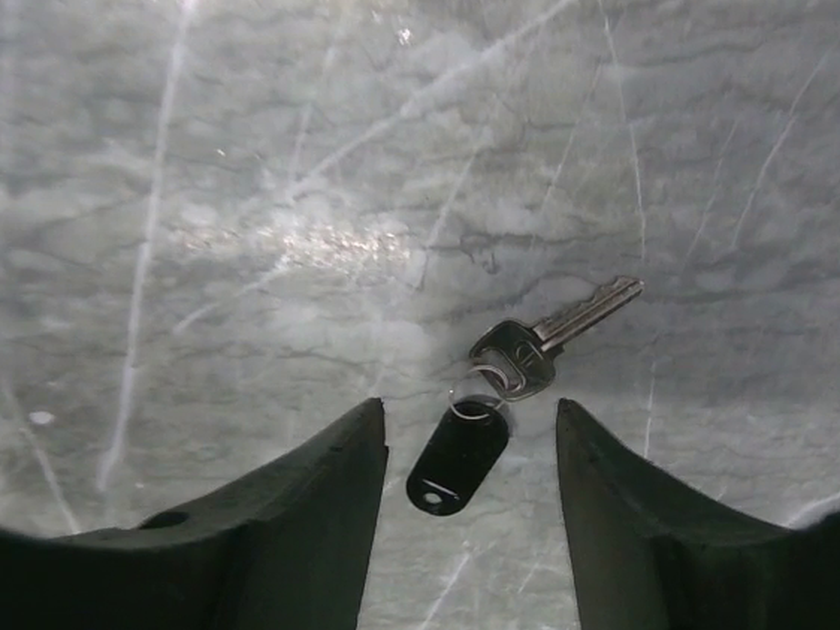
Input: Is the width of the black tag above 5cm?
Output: No
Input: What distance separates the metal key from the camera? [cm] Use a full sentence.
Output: In camera coordinates, the metal key has a depth of 16.9cm.
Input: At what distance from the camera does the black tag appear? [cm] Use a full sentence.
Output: The black tag lies at roughly 18.6cm from the camera.
